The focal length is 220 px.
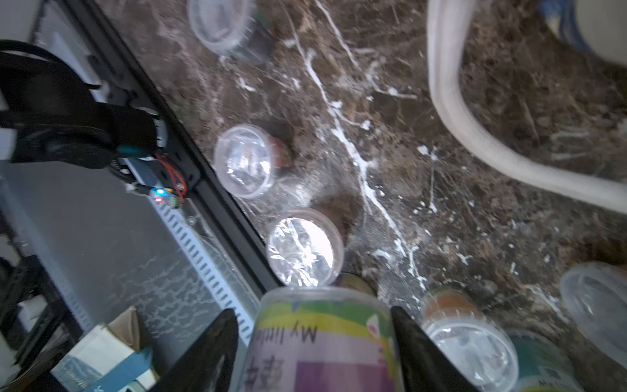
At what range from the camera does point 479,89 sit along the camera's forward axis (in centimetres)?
20.1

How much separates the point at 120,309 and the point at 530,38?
0.691m

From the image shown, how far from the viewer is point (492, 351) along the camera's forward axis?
0.174 meters

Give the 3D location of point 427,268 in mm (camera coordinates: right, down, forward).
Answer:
(126, 74, 239)

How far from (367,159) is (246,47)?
0.163m

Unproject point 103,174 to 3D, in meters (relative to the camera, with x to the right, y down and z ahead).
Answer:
(-0.364, -0.034, 0.384)

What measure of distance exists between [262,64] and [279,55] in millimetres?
24

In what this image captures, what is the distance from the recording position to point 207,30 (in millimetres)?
212

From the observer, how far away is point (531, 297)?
0.213 m

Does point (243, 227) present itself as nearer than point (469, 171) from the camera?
No

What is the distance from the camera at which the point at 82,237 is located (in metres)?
0.432

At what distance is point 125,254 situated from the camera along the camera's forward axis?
397mm

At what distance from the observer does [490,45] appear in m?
0.194

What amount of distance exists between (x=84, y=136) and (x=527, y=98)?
42.2 centimetres

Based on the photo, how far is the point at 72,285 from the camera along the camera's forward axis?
0.469 metres

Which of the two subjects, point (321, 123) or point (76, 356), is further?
point (76, 356)

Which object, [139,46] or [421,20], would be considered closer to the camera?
[421,20]

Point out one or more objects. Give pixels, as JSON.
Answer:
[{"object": "clear labelled jar", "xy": [322, 342]}]
